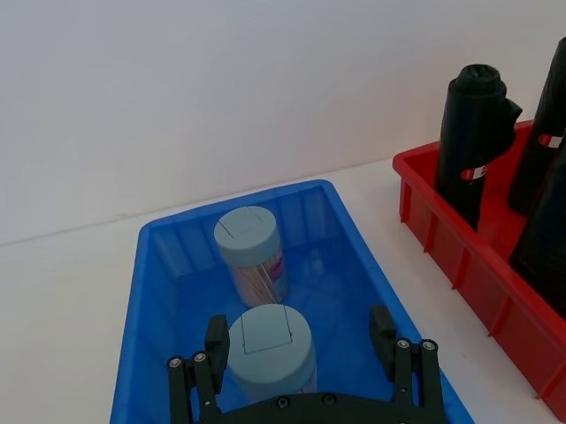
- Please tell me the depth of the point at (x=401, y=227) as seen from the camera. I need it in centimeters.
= 36.1
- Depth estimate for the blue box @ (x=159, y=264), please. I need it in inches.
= 11.4
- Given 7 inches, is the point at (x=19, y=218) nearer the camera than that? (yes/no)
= No
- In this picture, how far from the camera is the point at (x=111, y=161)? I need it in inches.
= 14.9
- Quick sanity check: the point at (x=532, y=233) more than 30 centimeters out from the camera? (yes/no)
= No
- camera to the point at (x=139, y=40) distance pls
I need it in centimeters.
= 31.7
